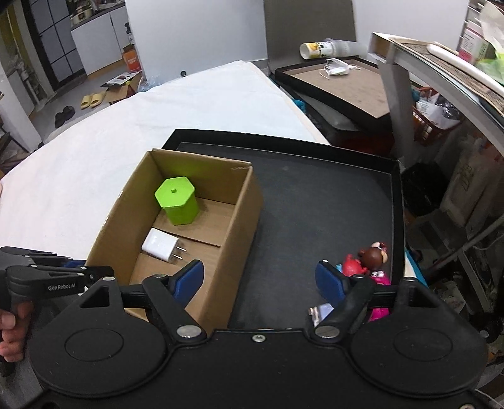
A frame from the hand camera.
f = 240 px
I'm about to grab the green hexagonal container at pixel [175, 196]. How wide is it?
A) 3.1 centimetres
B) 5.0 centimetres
B) 5.0 centimetres

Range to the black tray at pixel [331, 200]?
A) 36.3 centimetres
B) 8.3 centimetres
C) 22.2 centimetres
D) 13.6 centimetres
A) 36.3 centimetres

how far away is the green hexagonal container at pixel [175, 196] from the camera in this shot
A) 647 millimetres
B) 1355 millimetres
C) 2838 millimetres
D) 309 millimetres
D) 309 millimetres

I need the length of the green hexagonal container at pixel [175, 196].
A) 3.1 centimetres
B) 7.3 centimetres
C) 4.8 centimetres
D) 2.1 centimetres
B) 7.3 centimetres

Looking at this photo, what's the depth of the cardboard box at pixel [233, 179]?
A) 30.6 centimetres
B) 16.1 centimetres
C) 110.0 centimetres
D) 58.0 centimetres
A) 30.6 centimetres

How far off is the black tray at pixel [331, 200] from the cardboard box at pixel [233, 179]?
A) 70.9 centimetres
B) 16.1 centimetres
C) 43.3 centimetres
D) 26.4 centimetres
B) 16.1 centimetres

